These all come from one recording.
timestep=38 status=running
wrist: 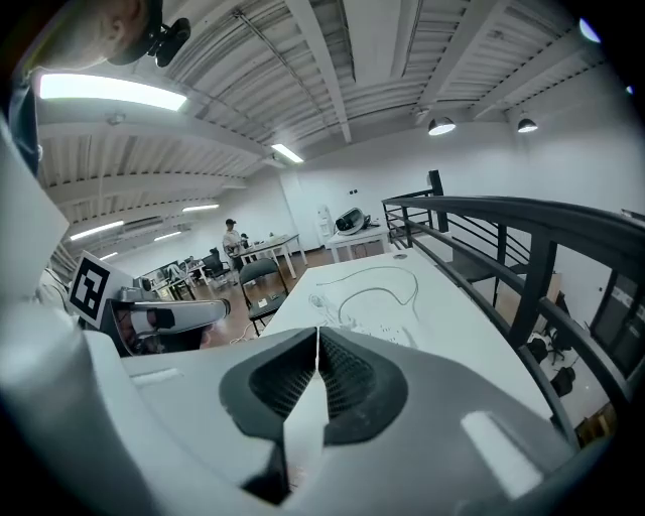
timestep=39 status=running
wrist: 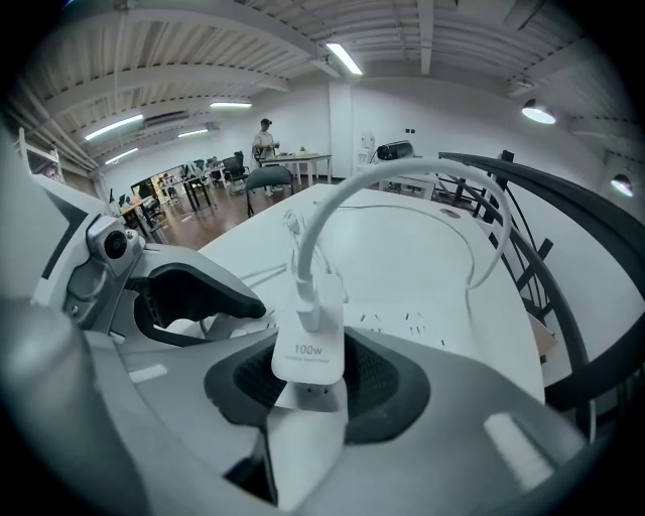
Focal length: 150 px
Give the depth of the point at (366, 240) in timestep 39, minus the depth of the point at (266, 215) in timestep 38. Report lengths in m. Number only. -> -4.10
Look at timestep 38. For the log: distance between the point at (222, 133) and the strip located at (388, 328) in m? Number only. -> 3.01
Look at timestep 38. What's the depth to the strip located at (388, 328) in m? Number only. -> 0.32
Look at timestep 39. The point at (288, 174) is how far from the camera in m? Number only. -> 1.26
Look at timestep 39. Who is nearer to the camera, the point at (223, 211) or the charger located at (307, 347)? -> charger located at (307, 347)
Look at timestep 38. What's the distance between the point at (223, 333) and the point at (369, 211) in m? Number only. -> 4.02
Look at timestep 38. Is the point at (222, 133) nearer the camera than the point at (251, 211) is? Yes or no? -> Yes
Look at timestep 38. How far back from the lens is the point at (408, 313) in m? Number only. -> 0.34
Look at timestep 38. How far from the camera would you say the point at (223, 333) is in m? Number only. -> 1.87
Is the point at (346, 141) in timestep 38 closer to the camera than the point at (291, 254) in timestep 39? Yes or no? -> No
